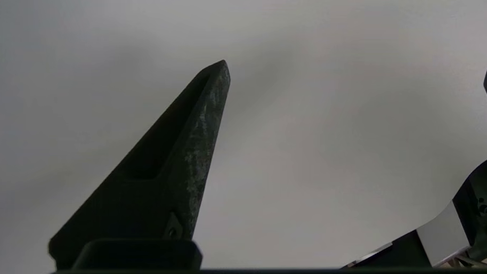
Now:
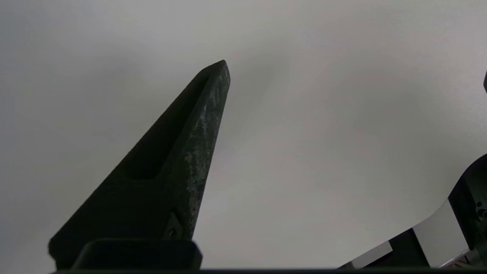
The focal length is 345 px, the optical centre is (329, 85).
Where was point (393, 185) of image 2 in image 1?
[397, 188]
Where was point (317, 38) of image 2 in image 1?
[321, 35]
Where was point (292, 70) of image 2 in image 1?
[294, 68]
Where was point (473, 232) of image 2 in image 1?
[474, 227]
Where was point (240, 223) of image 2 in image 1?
[239, 225]
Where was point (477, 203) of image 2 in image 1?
[479, 199]
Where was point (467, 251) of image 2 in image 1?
[467, 247]
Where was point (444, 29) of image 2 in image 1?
[455, 27]
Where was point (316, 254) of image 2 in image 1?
[317, 256]
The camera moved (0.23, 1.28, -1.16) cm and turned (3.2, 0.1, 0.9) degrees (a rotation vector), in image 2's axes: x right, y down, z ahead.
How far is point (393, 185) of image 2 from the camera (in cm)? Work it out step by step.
In image 1: (397, 188)
Lens distortion: small
Without the rotation = (397, 188) rotated by (-3.2, -0.1, -0.9) degrees = (399, 208)
Parallax in y = 208 - 185 = 23 px
Pixels from centre = 208 - 85 = 123 px
Depth = (focal length * move down - pixels from centre * move ahead) / parallax = (345 * 1.28 - 123 * (-1.16)) / 23 = (441.6 - (-142.68)) / 23 = 584.28 / 23 = 25.4 cm
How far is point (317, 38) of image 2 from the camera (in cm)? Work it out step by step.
In image 1: (321, 35)
Lens distortion: small
Without the rotation = (321, 35) rotated by (-3.2, -0.1, -0.9) degrees = (320, 55)
Parallax in y = 55 - 38 = 17 px
Pixels from centre = 55 - 85 = -30 px
Depth = (focal length * move down - pixels from centre * move ahead) / parallax = (345 * 1.28 - (-30) * (-1.16)) / 17 = (441.6 - 34.8) / 17 = 406.8 / 17 = 23.9 cm
